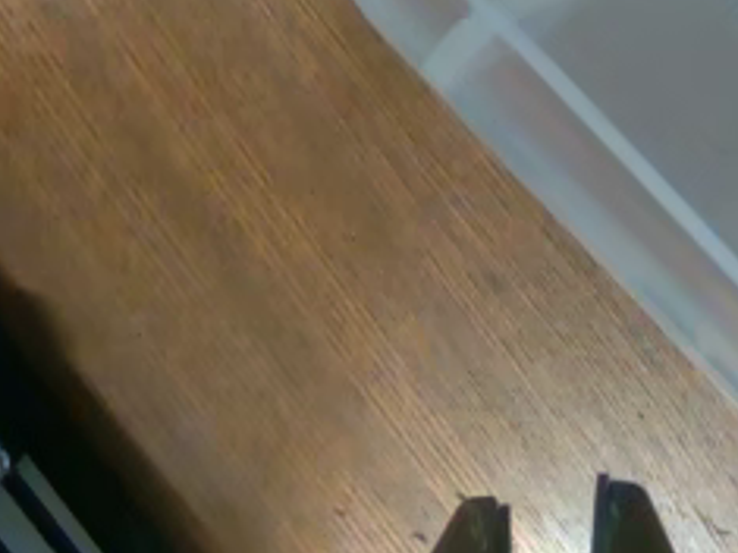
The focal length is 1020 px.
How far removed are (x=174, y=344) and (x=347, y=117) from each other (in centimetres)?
7.9

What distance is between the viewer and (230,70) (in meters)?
0.240

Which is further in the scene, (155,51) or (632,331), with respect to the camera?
(155,51)

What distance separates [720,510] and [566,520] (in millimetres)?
36

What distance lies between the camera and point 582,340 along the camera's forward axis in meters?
0.227

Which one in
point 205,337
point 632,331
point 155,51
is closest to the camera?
point 632,331

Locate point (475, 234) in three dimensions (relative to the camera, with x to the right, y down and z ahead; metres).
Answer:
(0.025, -0.010, 0.229)

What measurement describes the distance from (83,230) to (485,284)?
0.107 metres

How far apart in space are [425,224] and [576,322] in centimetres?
4.1

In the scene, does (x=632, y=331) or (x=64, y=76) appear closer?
(x=632, y=331)

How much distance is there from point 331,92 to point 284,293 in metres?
0.052

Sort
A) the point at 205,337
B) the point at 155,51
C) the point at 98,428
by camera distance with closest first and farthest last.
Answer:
the point at 155,51 < the point at 205,337 < the point at 98,428

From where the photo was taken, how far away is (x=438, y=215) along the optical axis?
0.759 ft

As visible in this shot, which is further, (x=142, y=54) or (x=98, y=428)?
(x=98, y=428)

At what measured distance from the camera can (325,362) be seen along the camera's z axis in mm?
256

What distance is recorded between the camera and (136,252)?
0.877 ft

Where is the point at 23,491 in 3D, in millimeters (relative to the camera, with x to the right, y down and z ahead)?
(-91, 57, 294)

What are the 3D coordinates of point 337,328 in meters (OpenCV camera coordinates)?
(-0.007, 0.012, 0.251)

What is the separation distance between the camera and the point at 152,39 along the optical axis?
0.245 m

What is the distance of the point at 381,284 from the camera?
0.243 metres

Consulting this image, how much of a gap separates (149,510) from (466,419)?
99mm

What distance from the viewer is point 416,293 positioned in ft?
0.787

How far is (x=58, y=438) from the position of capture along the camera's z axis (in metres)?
0.293
